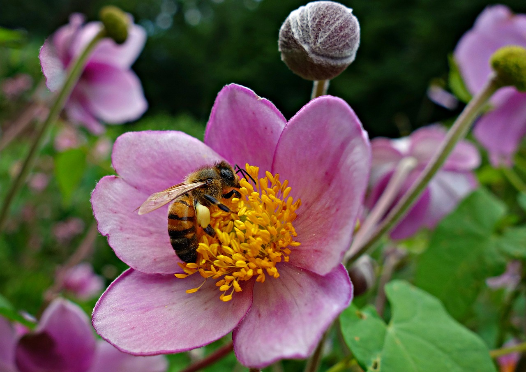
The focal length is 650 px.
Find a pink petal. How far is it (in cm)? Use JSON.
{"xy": [324, 179], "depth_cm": 8.7}
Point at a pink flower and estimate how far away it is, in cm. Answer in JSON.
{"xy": [257, 305], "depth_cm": 8.8}
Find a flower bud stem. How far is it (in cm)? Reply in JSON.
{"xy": [431, 165], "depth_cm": 10.9}
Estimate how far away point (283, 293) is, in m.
0.087
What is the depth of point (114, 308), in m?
0.086
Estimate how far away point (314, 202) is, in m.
0.090
